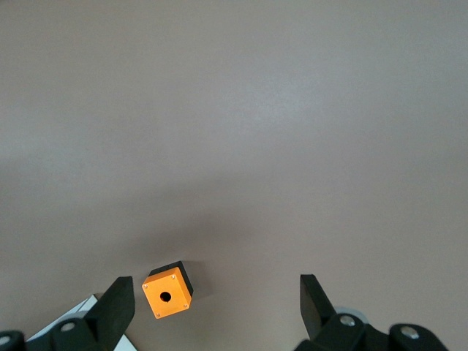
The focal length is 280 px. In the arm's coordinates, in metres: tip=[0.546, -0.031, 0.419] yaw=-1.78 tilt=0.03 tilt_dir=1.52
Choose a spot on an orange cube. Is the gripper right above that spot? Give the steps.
Orange cube: pixel (167, 292)
Spot straight below the gripper: (235, 180)
Offset right in the picture: about -0.134 m
Offset up in the picture: about -0.211 m
Picture right, in the arm's axes = (cos(yaw), sin(yaw)) = (cos(-1.78), sin(-1.78)) = (-0.208, -0.978)
Picture up, in the arm's axes = (-sin(yaw), cos(yaw)) = (0.978, -0.208)
Move = offset right * picture right + offset up * picture up = -0.134 * (-0.208, -0.978) + (-0.211) * (0.978, -0.208) = (-0.178, 0.175) m
Goal = tip + move = (0.546, -0.031) + (-0.178, 0.175) = (0.368, 0.144) m
Length of the move = sqrt((-0.178)^2 + 0.175^2) = 0.250 m
Lined up (within 0.02 m)? 0.250 >= 0.02, so no
